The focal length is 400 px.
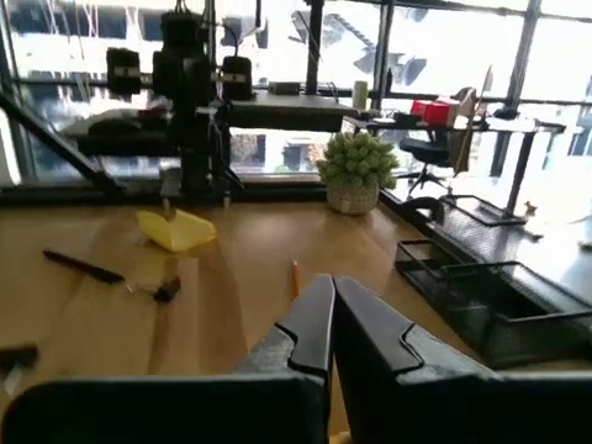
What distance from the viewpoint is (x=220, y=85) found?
55.8cm

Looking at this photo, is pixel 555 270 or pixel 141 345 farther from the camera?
pixel 555 270

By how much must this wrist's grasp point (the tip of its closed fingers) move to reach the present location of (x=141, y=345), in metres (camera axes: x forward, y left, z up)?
(0.260, 0.154, -0.096)

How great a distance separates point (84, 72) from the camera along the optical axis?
2965mm

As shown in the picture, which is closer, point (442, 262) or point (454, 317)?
point (454, 317)

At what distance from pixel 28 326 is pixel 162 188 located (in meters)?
0.391

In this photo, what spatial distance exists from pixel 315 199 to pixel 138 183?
0.341 m

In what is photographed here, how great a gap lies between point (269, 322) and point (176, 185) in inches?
16.75

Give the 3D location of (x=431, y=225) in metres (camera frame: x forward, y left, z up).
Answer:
(0.658, -0.222, -0.005)

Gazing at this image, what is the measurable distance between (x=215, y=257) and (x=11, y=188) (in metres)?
0.440

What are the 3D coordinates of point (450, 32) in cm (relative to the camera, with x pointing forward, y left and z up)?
(376.7, -146.4, 179.5)

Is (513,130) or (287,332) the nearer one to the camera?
(287,332)

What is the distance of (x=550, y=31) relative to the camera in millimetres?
3921

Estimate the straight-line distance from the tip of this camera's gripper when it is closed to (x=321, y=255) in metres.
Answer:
0.459

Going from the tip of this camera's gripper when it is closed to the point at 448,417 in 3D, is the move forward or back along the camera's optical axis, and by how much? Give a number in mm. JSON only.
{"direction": "back", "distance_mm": 66}

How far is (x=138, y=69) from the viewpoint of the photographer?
522 millimetres

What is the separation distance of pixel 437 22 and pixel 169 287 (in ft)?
13.348

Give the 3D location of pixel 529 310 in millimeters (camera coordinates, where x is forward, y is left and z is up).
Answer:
(436, -257, -97)

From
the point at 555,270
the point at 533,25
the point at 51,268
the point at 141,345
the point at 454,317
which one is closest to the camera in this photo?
the point at 141,345

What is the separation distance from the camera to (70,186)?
2.393 ft

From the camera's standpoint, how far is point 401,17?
3.642 meters

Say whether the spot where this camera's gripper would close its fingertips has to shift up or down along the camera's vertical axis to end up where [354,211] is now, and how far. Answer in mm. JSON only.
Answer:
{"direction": "up", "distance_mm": 37}

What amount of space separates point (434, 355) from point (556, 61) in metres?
5.062

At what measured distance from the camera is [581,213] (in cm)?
343.3

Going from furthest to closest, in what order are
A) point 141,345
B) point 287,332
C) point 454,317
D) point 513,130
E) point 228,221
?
point 513,130 > point 228,221 > point 454,317 > point 141,345 > point 287,332

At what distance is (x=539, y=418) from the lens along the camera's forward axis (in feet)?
0.116

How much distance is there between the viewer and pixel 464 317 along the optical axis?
436mm
